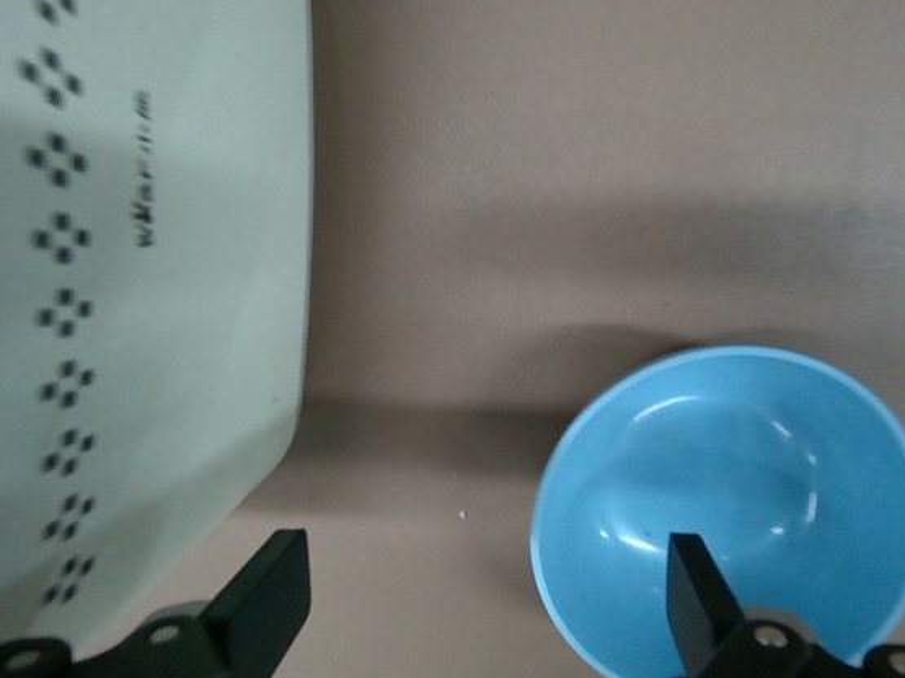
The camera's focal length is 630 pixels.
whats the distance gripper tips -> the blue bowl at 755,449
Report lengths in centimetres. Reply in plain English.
The distance from the fingertips to the blue bowl at 755,449 is 13.3 cm.
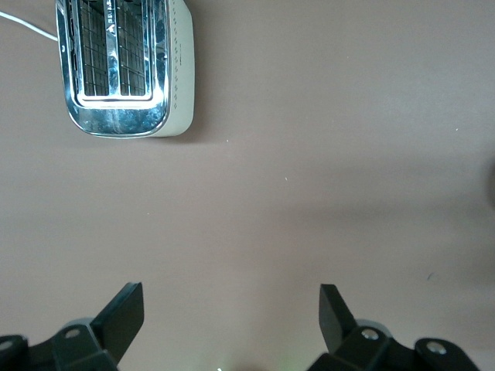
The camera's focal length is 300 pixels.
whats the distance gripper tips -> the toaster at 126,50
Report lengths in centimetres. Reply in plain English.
The distance from the fingertips to the toaster at 126,50 is 40.9 cm.
